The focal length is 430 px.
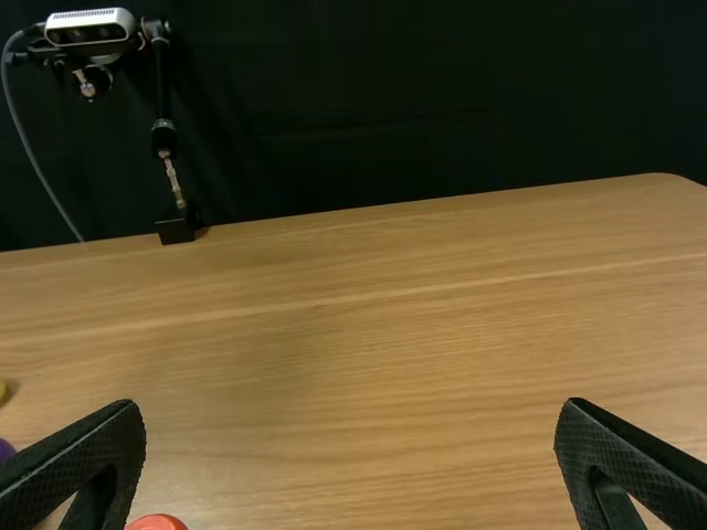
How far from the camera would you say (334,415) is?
29.9 cm

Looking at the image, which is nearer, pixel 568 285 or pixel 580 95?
pixel 568 285

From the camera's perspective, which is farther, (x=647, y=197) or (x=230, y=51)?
(x=230, y=51)

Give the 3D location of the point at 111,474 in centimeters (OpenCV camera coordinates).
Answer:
(-4.6, 4.1, 8.4)

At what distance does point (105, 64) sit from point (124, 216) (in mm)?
294

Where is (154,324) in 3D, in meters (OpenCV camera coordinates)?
(-0.191, 0.057, 0.424)

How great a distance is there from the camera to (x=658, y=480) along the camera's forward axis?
0.063m

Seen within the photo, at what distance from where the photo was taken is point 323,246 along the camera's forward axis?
527 millimetres

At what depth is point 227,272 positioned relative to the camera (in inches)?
19.61

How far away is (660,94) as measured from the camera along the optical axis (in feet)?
2.137

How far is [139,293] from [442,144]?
0.490 m

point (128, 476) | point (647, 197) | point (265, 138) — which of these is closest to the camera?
point (128, 476)

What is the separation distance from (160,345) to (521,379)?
0.309m

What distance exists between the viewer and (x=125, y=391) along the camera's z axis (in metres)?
0.345

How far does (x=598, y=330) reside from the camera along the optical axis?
1.121 feet

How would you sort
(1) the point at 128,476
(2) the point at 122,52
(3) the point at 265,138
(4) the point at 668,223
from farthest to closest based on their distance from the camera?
(3) the point at 265,138
(4) the point at 668,223
(2) the point at 122,52
(1) the point at 128,476

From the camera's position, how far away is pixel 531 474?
0.244 m

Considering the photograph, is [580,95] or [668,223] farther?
[580,95]

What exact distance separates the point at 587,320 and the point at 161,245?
0.515m

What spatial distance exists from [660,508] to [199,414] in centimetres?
30.3

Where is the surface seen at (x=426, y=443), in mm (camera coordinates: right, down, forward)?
(51, 112, 271)

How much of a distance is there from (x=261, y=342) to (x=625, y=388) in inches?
11.05

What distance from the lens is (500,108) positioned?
65.8cm
